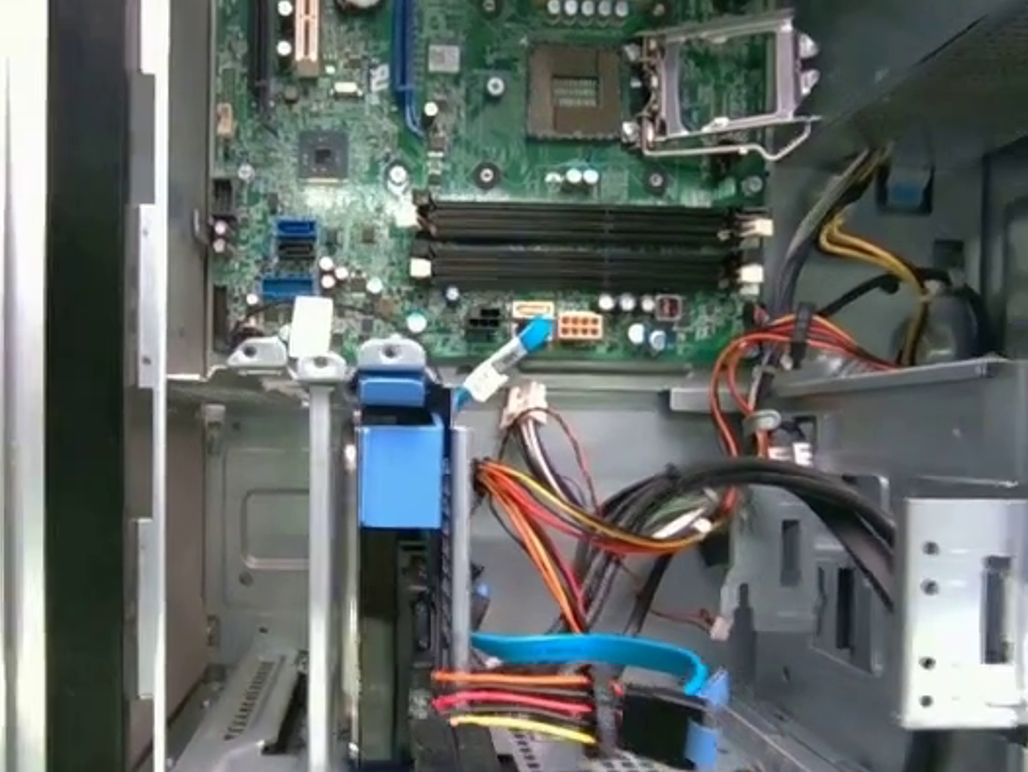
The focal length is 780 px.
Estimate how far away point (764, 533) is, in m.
0.305
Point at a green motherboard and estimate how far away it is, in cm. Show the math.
Location: (427, 165)
Endpoints: (214, 162), (762, 174)
Apparent span = sqrt((762 - 214)**2 + (174 - 162)**2) = 548 px
True span ~ 24.4 cm
Distance = focal length * true span / apparent span = 780 * 24.4 / 548 = 34.7 cm
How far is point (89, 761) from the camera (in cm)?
18.4
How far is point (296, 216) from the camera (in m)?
0.338
